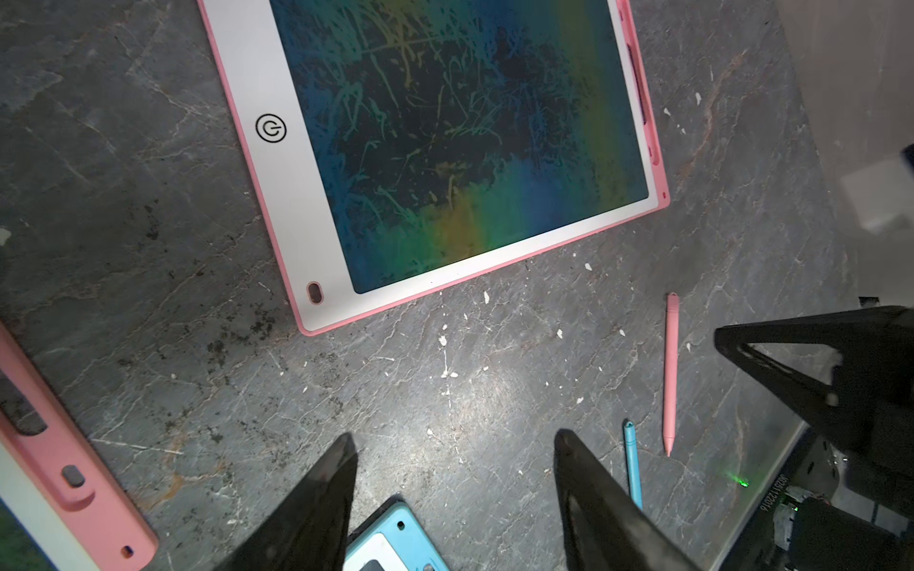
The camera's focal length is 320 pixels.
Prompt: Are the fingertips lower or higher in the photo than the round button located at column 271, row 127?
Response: lower

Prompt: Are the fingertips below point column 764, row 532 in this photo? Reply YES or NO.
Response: NO

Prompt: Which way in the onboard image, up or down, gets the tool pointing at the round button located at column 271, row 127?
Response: up

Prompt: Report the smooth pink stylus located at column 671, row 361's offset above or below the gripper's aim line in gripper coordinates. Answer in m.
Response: down 0.086 metres

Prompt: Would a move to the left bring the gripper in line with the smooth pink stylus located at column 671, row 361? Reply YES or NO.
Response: NO

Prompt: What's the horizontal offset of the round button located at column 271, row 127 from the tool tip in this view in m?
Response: left 0.087 metres

